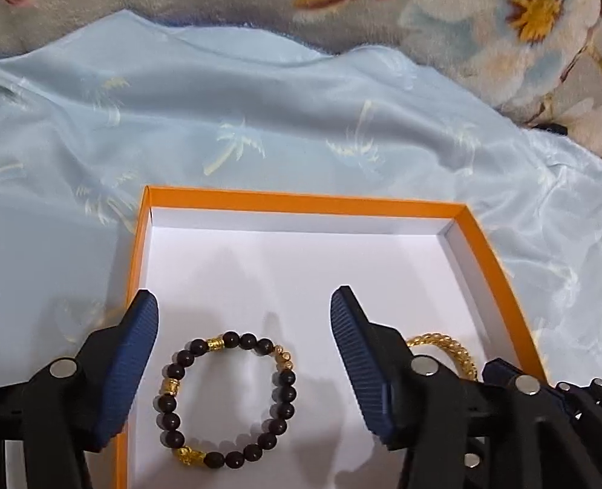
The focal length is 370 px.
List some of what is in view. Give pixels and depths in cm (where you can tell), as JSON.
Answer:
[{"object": "bangle", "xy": [442, 346]}, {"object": "light blue satin cloth", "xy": [0, 228], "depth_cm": 15.9}, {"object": "orange-rimmed box", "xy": [303, 198], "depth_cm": 20.3}]

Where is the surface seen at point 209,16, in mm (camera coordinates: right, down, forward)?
(-69, -181, 249)

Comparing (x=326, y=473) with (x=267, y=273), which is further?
(x=267, y=273)

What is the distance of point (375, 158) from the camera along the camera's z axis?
25.0 centimetres

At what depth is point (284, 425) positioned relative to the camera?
0.492ft

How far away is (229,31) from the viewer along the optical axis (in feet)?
0.784

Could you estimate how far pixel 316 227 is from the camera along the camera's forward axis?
0.221 m

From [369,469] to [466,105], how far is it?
272mm

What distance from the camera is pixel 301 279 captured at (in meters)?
0.203

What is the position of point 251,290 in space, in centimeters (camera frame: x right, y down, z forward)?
(-2.5, 2.4, 19.1)

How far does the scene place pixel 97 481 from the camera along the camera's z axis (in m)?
0.111

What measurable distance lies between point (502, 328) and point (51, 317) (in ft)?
0.812

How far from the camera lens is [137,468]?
12.0 cm

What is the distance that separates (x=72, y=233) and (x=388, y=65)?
0.252 metres

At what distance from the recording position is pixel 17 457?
0.336ft

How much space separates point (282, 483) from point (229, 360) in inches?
2.48

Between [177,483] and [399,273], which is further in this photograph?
[399,273]

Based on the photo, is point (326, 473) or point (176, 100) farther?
point (176, 100)
